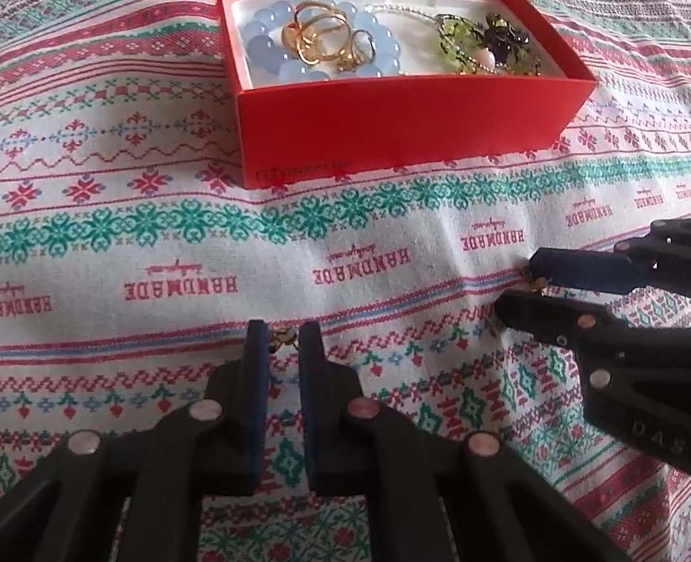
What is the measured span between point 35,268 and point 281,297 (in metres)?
0.10

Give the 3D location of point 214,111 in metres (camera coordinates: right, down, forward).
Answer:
(-0.061, -0.081, 0.167)

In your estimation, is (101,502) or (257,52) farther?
(257,52)

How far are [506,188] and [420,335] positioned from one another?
0.295 feet

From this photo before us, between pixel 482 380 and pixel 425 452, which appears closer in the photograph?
pixel 425 452

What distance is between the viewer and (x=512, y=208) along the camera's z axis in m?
0.18

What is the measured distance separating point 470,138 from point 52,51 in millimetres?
235

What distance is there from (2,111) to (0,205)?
0.236 ft

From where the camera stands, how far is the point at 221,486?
0.07m

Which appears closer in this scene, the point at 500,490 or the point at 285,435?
the point at 500,490

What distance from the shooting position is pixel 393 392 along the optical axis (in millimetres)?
140

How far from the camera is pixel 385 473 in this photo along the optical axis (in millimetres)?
66

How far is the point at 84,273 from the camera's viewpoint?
117 millimetres

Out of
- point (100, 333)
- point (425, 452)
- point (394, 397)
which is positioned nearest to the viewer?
point (425, 452)

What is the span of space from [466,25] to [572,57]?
0.06 metres

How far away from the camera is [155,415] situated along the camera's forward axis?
117 mm

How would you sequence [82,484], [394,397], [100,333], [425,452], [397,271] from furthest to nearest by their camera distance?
1. [397,271]
2. [394,397]
3. [100,333]
4. [425,452]
5. [82,484]

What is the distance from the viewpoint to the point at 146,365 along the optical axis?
0.12 metres

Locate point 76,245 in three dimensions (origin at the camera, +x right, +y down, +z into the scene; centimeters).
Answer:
(-9.6, -1.1, 11.8)

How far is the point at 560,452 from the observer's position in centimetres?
13.7

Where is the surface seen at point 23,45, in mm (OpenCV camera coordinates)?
(-198, -145, 151)

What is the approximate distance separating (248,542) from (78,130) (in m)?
0.18

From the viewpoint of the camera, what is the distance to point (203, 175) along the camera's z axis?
149mm
